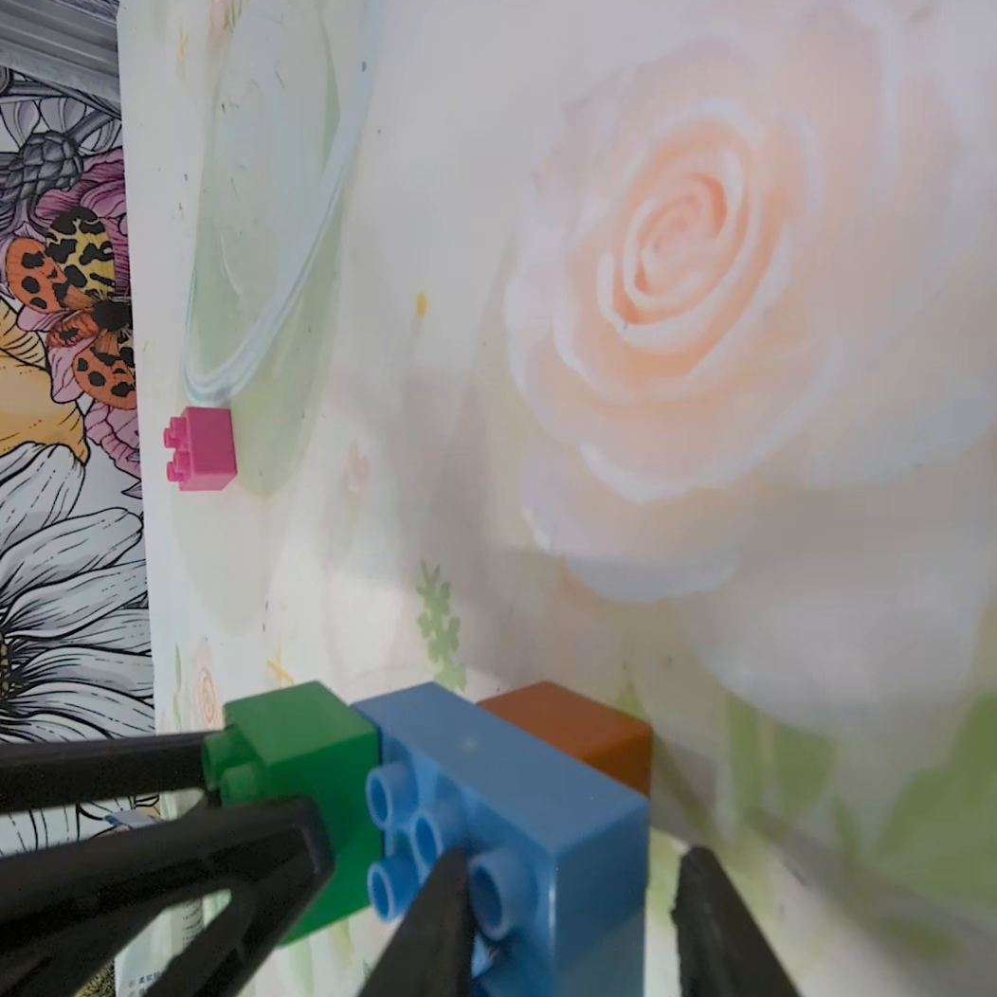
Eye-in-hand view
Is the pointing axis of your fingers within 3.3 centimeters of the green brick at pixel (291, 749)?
Nope.
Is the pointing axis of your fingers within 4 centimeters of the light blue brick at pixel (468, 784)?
Yep.
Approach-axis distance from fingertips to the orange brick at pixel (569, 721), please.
~3.2 centimeters.
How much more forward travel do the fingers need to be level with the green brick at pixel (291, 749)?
~2.3 centimeters.
